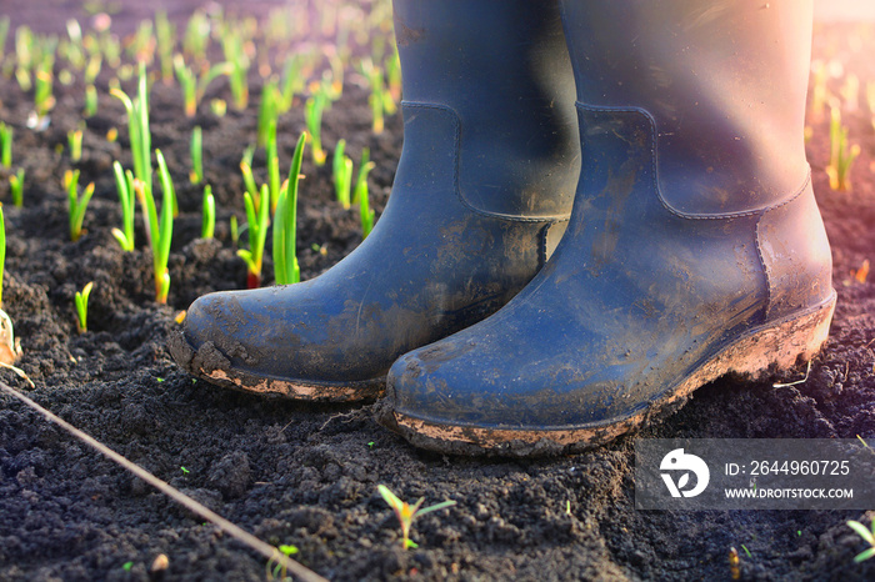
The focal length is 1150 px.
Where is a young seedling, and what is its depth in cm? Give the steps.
Pixel: (288, 222)
Edges: (283, 284), (301, 134)
Span in the image = √((301 − 283)² + (284 − 134)²) = 151 px
Actual span ≈ 9.9 cm
Depth = focal length × actual span ÷ span in the image = 1150 × 9.9 ÷ 151 = 75.4 cm
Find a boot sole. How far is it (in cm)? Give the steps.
Pixel: (580, 438)
Edges: (411, 442), (828, 334)
Span in the image = √((828 − 411)² + (442 − 334)²) = 431 px
Actual span ≈ 23.4 cm
Depth = focal length × actual span ÷ span in the image = 1150 × 23.4 ÷ 431 = 62.4 cm
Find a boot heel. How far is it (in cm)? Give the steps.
Pixel: (775, 345)
Edges: (703, 382), (831, 320)
Span in the image = √((831 − 703)² + (382 − 320)²) = 142 px
Actual span ≈ 8.1 cm
Depth = focal length × actual span ÷ span in the image = 1150 × 8.1 ÷ 142 = 65.6 cm
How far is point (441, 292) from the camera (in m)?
0.677
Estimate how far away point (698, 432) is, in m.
0.647
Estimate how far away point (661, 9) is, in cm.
58.5
